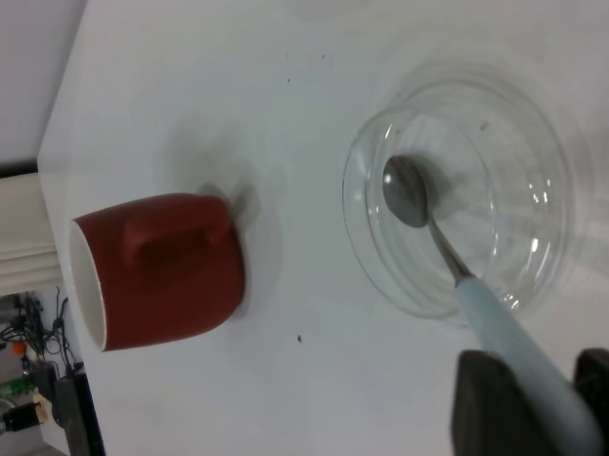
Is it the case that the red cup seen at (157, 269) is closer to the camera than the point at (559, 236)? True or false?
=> False.
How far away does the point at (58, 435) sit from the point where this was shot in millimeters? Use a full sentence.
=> The point at (58, 435) appears at a camera distance of 2081 mm.
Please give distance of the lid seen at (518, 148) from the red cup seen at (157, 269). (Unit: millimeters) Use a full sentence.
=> Measured point to point, the lid seen at (518, 148) and the red cup seen at (157, 269) are 214 mm apart.
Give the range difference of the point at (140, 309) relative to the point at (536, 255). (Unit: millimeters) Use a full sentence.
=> The point at (140, 309) sits deeper in the scene than the point at (536, 255), by 142 mm.
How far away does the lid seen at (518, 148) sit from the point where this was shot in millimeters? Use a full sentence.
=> Measured from the camera, the lid seen at (518, 148) is 189 mm away.
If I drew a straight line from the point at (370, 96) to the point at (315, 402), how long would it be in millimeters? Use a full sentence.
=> Going straight from the point at (370, 96) to the point at (315, 402) covers 175 mm.
